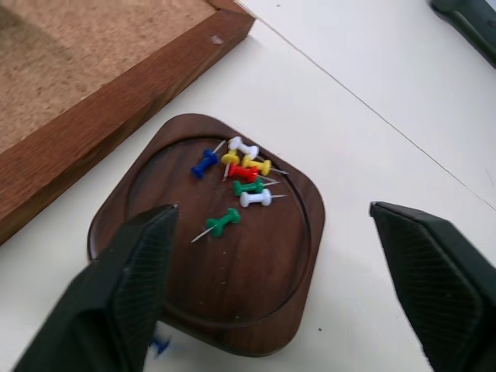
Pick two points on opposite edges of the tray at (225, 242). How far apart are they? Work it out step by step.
Physical size ≈ 9.2 cm
Opposite edges: (122, 177), (307, 294)
Apparent size = sqrt((307 - 122)^2 + (294 - 177)^2) = 219 px
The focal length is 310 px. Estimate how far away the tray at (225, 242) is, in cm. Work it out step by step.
Depth = focal length * physical size / apparent size = 310 * 9.2 / 219 = 13.0 cm
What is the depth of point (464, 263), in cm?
6.3
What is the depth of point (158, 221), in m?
0.084
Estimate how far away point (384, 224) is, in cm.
9.3
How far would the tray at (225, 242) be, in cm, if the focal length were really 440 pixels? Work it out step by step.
Depth = focal length * physical size / apparent size = 440 * 9.2 / 219 = 18.5 cm
